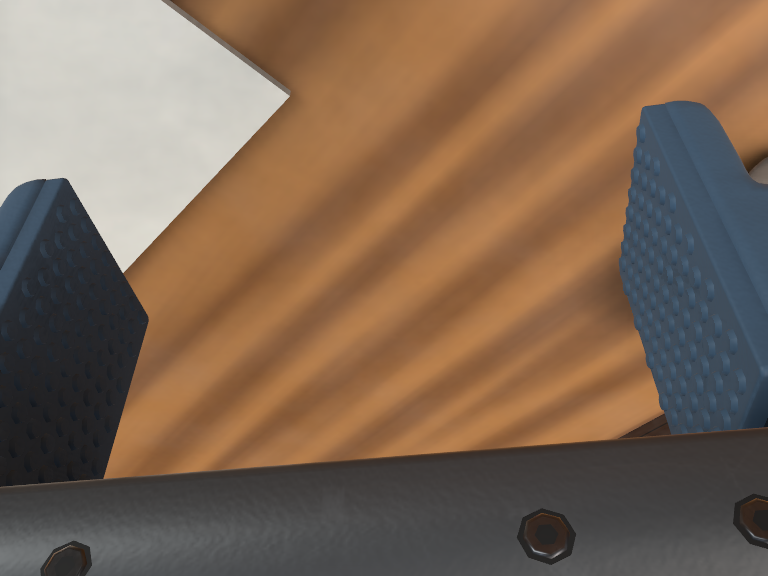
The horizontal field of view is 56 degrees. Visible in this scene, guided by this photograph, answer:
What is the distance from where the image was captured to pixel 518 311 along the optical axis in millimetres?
301

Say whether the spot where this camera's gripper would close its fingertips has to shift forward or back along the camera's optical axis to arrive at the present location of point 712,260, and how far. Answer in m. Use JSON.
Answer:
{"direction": "back", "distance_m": 0.042}

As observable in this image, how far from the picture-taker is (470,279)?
0.941 ft

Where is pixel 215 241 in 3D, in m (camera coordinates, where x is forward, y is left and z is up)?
(0.271, 0.064, 0.018)

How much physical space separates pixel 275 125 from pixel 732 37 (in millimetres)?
142

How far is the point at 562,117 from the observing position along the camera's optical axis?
0.760ft

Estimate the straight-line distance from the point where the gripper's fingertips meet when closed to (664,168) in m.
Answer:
0.053

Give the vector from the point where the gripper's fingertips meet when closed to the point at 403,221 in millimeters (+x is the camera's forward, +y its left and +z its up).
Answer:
(133, -11, 13)

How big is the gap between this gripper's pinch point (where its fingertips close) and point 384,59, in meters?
0.103

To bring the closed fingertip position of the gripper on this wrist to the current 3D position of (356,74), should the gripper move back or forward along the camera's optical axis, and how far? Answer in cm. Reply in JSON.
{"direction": "forward", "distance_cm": 8.9}

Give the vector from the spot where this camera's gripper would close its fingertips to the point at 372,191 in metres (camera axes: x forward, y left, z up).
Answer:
(0.123, 0.000, 0.023)

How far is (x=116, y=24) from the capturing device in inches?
8.06

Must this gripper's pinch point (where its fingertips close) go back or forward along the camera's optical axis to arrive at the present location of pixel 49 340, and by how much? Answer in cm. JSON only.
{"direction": "back", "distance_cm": 1.9}

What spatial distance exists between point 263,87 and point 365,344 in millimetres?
133

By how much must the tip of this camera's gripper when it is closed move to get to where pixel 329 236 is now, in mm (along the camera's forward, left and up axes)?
(139, 16, 8)

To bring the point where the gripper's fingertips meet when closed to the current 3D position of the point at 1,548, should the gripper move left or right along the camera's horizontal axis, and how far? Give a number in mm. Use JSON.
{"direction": "left", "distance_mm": 32}

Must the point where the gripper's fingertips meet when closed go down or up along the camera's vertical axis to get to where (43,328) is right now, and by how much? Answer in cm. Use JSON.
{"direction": "down", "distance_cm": 1.8}

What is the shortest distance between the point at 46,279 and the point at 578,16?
0.537 feet

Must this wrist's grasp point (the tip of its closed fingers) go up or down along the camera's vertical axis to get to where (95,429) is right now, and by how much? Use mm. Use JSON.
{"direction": "down", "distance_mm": 36}

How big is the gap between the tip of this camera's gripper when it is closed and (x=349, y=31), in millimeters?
102
